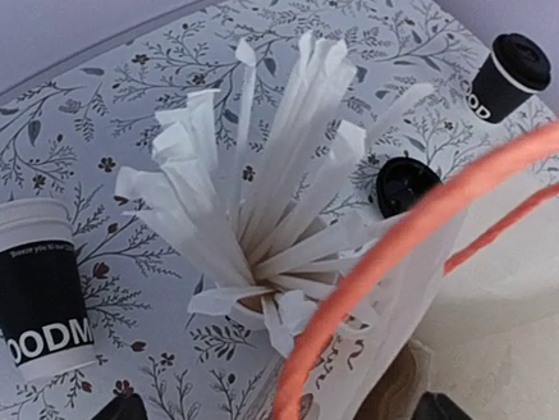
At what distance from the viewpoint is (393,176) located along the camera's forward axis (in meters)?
0.46

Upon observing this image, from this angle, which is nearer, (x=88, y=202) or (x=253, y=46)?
(x=88, y=202)

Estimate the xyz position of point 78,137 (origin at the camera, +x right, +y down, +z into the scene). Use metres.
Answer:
(-0.205, -0.073, 0.410)

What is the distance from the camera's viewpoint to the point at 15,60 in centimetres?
40.1

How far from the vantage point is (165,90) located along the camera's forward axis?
45.8 centimetres

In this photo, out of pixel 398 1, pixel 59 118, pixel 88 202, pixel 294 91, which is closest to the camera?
pixel 294 91

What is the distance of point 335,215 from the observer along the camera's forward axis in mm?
435

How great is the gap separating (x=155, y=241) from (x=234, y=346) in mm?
118

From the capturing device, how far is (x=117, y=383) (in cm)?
32.2

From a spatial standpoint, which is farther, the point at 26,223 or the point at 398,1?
the point at 398,1

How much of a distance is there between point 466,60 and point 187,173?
58.6 centimetres

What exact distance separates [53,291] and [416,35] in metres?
0.59

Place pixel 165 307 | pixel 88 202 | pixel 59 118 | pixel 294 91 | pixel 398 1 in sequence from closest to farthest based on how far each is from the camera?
pixel 294 91 < pixel 165 307 < pixel 88 202 < pixel 59 118 < pixel 398 1

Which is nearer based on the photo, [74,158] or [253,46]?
[74,158]

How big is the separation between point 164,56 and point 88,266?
0.26 meters

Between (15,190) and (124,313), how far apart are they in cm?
16.4

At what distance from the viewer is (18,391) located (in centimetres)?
29.8

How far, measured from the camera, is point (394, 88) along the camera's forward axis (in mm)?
537

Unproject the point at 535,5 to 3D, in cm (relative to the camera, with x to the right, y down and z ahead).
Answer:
(42.3, -33.4, 58.0)

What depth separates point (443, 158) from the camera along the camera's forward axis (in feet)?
1.65

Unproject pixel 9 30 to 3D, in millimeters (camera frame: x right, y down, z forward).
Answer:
(-280, -184, 365)

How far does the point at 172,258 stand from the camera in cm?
38.1

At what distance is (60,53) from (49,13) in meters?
0.06
